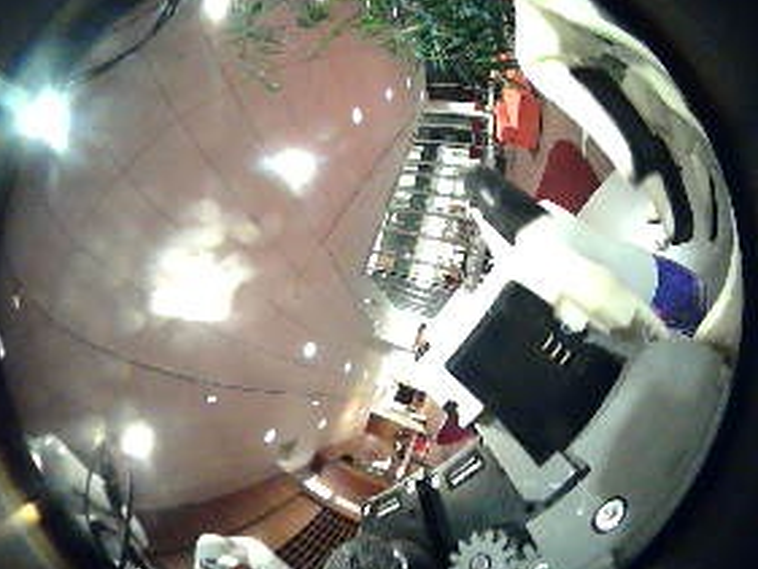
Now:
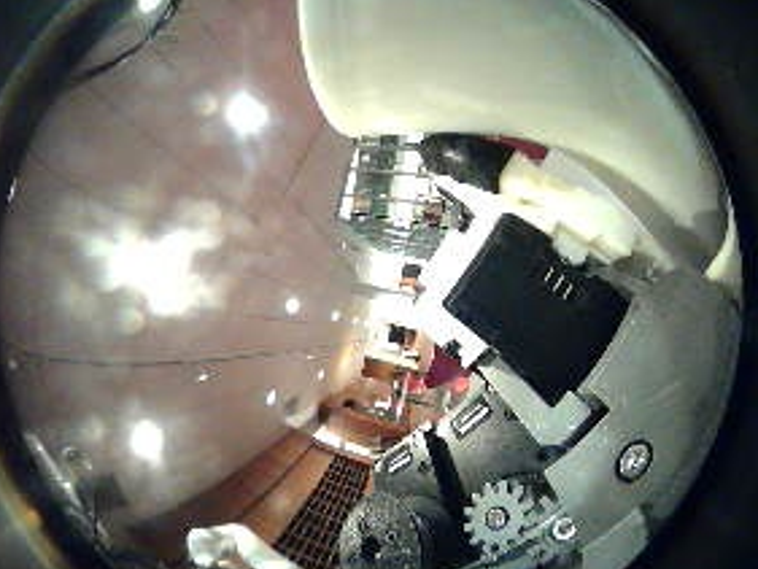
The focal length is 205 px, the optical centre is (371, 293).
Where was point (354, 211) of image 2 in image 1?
[378, 267]
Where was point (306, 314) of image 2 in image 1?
[317, 360]
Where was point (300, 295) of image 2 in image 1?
[315, 340]
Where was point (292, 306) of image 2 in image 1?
[306, 349]
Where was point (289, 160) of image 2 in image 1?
[328, 214]
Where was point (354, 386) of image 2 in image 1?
[354, 441]
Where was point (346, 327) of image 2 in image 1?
[356, 380]
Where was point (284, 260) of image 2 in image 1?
[308, 305]
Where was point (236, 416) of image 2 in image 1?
[230, 445]
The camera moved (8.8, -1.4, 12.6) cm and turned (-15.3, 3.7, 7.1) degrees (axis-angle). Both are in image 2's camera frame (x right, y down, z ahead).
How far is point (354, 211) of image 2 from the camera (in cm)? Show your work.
Match in image 1: (378, 267)
Lens distortion: small
With the camera's turn undone = (378, 267) rotated by (15.3, -3.7, -7.1) degrees = (358, 208)
Disparity in x = 358 - 354 = 4 px, too small to triangulate
Estimated depth: about 497.6 cm
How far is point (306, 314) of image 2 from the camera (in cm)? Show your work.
Match in image 1: (317, 360)
Lens distortion: small
With the camera's turn undone = (317, 360) rotated by (15.3, -3.7, -7.1) degrees = (311, 310)
Disparity in x = 311 - 306 = 5 px, too small to triangulate
Estimated depth: about 380.5 cm
